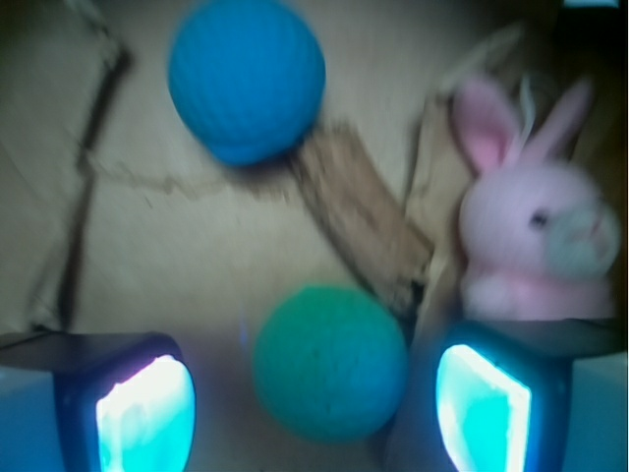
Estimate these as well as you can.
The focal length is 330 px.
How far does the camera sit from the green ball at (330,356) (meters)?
0.071 m
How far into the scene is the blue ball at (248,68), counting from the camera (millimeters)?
68 mm
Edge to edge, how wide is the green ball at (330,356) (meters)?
0.037 m
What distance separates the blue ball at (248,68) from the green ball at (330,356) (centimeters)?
6.5 cm
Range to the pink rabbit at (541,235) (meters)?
0.073 m
